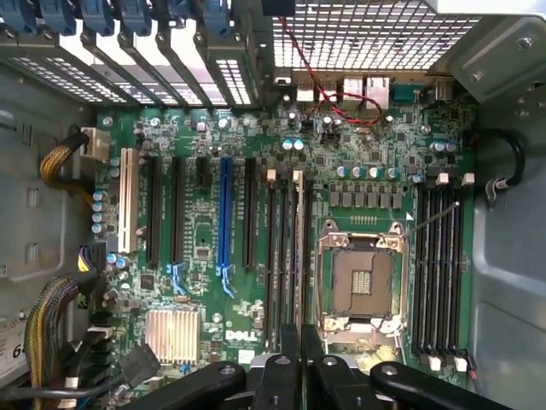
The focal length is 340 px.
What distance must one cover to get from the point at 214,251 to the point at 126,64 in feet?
0.511

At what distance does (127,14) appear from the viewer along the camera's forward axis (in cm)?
16.4

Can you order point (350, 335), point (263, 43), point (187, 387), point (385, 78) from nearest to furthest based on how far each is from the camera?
1. point (187, 387)
2. point (263, 43)
3. point (385, 78)
4. point (350, 335)

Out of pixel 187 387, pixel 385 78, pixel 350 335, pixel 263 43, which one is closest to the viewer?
pixel 187 387

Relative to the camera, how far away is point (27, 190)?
0.225 m

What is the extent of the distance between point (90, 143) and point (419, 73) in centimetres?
25.9

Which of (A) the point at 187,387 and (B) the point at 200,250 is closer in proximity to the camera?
(A) the point at 187,387

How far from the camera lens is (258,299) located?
28.7 cm

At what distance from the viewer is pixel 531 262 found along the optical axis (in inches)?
8.52

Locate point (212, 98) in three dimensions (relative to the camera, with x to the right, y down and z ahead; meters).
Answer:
(-0.048, -0.088, 0.268)

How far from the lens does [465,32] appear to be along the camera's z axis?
18.8 centimetres

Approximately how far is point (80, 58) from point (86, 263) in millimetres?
145

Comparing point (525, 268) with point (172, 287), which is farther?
point (172, 287)

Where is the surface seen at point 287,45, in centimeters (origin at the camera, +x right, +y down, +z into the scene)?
(0.9, -10.4, 21.3)

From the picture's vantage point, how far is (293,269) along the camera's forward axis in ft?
0.929

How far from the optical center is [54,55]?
19.0 cm

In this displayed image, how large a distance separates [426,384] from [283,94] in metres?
0.245

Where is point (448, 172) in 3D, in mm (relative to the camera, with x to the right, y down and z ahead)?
(146, -30, 278)

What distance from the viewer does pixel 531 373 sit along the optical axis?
0.694 ft

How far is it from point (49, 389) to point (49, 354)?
0.83 inches

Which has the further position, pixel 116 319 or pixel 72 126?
pixel 116 319

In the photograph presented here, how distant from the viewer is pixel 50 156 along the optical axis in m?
0.222

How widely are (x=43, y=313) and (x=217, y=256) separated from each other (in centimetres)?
12.4
